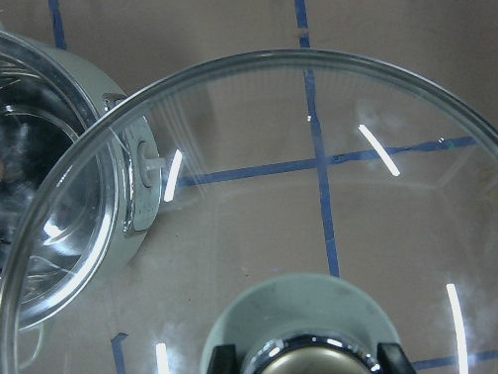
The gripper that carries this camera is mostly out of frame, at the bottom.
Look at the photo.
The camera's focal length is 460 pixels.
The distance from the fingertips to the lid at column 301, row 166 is 32 cm.
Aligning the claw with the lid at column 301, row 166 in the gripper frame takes 2 cm right and 7 cm up.
